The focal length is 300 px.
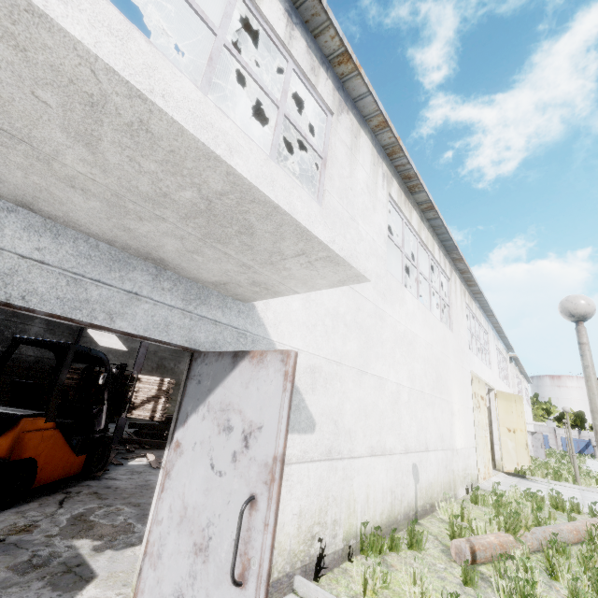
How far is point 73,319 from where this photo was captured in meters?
2.06

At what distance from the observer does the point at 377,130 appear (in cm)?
677

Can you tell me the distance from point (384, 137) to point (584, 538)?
357 inches

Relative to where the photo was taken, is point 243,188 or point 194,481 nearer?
point 243,188

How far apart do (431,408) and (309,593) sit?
5548 mm

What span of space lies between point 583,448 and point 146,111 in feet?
213

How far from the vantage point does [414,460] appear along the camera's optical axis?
20.9 ft

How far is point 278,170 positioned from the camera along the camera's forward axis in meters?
4.02

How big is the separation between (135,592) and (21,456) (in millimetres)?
3405

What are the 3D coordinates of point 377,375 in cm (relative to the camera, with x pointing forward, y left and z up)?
(552, -144, -140)

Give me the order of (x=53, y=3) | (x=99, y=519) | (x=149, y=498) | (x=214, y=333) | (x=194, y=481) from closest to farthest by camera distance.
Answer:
1. (x=53, y=3)
2. (x=194, y=481)
3. (x=214, y=333)
4. (x=99, y=519)
5. (x=149, y=498)

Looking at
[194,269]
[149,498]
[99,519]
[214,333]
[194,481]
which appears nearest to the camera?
[194,481]

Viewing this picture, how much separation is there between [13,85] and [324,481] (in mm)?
4514

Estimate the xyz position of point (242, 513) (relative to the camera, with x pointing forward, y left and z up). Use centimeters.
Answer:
(170, 32, -122)

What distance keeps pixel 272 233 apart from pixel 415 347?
6.41 m

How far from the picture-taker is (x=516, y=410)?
16250 millimetres

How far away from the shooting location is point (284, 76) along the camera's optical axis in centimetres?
456

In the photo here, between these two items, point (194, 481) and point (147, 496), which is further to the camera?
point (147, 496)

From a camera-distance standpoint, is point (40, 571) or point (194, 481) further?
point (40, 571)

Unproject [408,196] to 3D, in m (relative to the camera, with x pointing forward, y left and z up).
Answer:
(8.38, -3.08, 2.87)

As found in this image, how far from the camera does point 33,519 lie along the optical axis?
13.0 feet

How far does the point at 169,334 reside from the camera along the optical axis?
2.57 meters

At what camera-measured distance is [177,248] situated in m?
2.20
